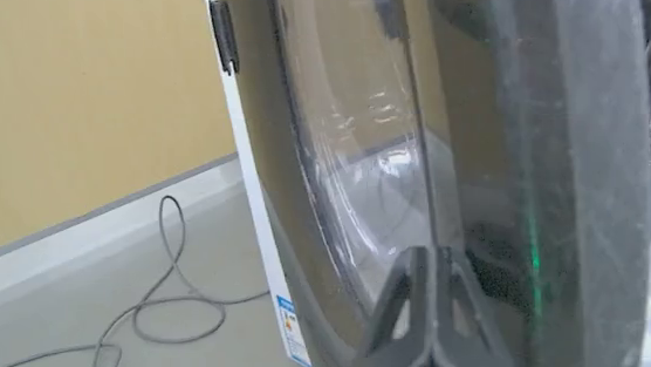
estimated 3D distance, the surface at (105, 0) to the surface at (118, 249): 46 centimeters.
sensor-to-surface at (158, 22) distance: 115 centimeters.
the surface at (244, 281)/the surface at (118, 249) farther from lens: The surface at (118, 249).
the surface at (115, 321) to the surface at (176, 277) straight line: 13 centimeters.
depth at the surface at (105, 0): 108 centimeters.
the surface at (176, 277) distance from viewpoint: 107 centimeters.
